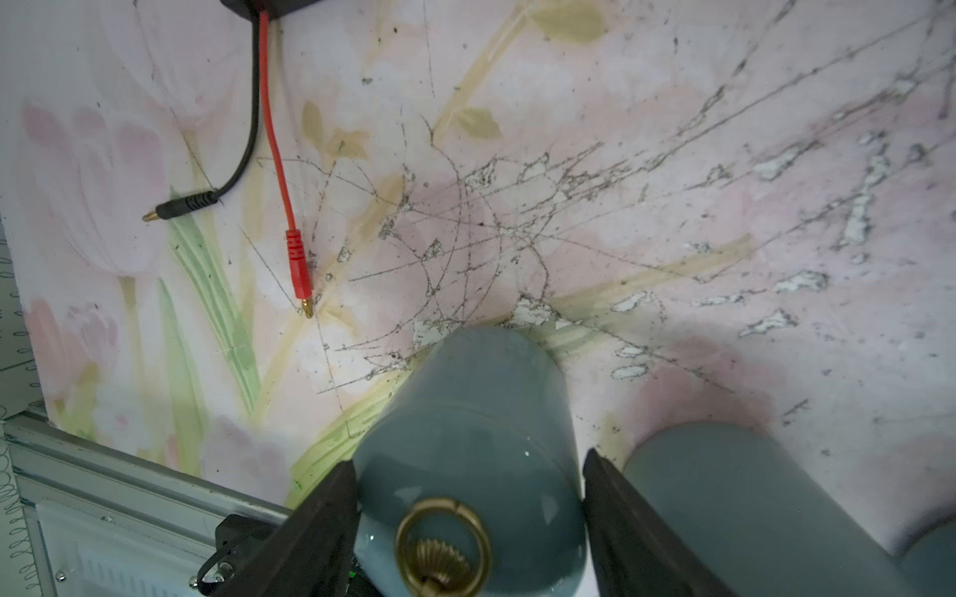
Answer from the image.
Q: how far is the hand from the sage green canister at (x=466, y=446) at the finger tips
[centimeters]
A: 1.4 cm
